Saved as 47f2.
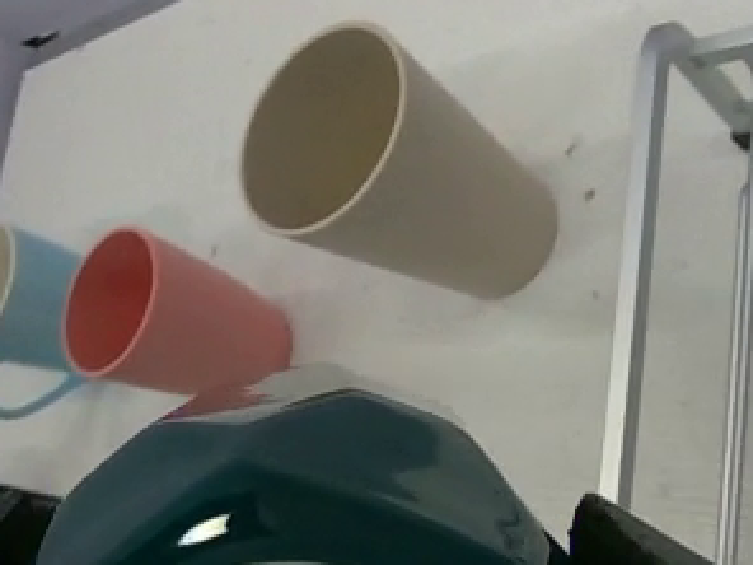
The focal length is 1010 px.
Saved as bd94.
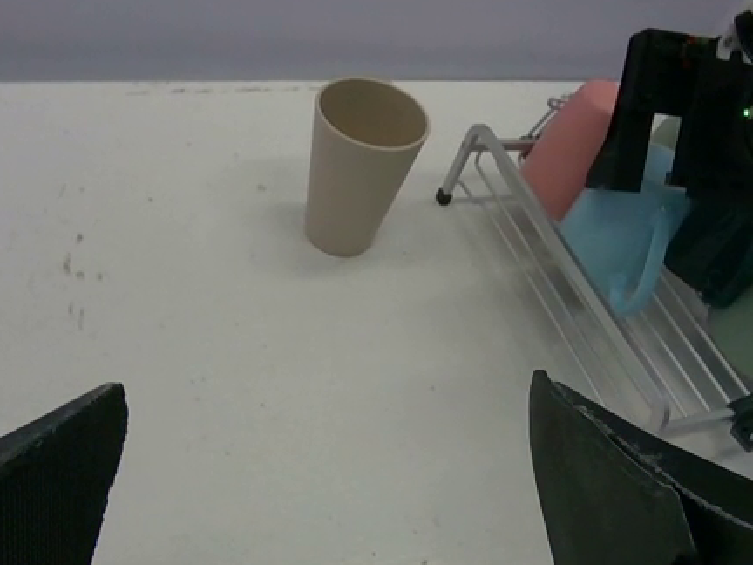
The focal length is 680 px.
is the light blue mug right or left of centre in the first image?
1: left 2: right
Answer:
1: left
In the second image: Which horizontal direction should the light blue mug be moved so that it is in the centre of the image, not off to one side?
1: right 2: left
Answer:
2: left
